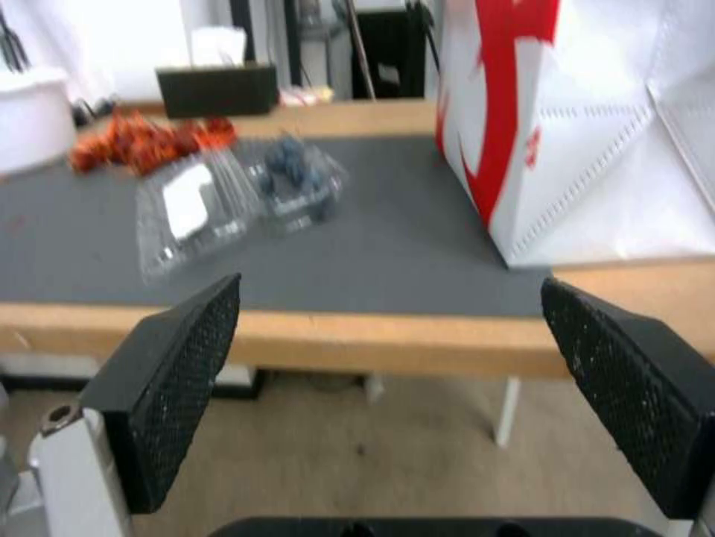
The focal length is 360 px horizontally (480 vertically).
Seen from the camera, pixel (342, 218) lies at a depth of 0.391m.
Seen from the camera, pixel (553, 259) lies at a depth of 0.296m.
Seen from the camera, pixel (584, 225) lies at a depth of 0.285m.
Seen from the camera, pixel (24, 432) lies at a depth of 1.213m.
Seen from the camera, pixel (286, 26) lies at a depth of 1.370m.
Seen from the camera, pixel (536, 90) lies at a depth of 0.248m.
